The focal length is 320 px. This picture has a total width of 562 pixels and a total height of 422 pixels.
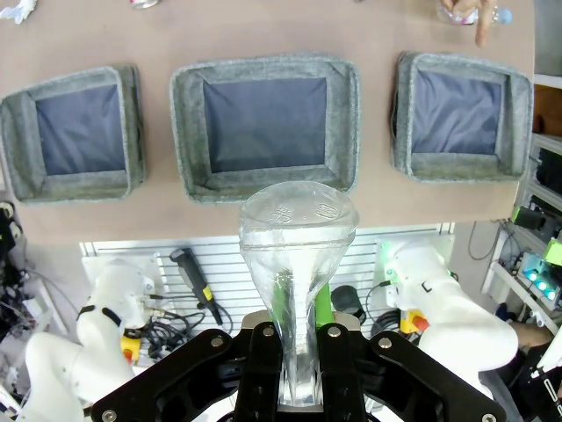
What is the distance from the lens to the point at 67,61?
44.8 centimetres

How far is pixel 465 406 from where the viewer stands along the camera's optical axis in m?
0.069

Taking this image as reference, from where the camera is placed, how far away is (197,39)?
1.521ft

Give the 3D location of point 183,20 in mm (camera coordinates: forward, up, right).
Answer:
(448, 326, -169)

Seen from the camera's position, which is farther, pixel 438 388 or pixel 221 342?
pixel 221 342

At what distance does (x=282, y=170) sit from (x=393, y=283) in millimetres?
473

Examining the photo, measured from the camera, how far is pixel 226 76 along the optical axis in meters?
0.487

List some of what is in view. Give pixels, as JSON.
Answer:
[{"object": "clear plastic bottle", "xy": [297, 220]}]

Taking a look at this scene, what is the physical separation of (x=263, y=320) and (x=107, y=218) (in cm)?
58.9

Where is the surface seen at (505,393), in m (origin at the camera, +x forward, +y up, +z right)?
(1.589, -1.239, 1.537)

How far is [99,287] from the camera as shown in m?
0.698

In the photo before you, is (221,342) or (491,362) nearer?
(221,342)

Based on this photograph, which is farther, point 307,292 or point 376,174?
point 376,174

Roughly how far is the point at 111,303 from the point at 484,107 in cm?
91.5

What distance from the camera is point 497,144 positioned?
0.561m

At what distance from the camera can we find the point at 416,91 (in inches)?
20.38

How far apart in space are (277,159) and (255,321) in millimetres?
465

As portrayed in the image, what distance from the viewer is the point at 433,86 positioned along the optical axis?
1.686 ft
